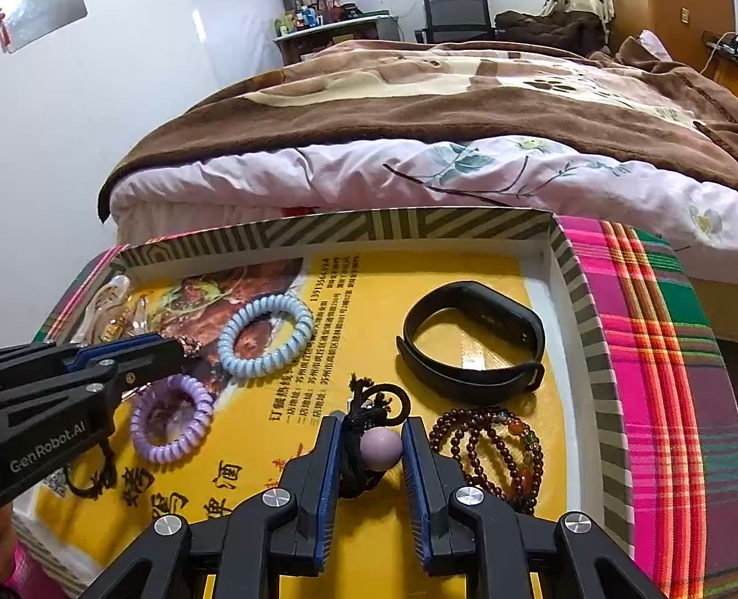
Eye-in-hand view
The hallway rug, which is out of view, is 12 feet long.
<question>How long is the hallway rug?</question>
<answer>The hallway rug is 12 feet long.</answer>
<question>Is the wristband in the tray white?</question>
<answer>No, it's black</answer>
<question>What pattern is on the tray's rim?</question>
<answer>Diagonal stripes</answer>
<question>What distance is the plaid cloth near (673, 385) from the camera at?</question>
<answer>Roughly 4.9 inches</answer>
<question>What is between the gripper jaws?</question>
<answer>A black hair tie with a mauve bead</answer>
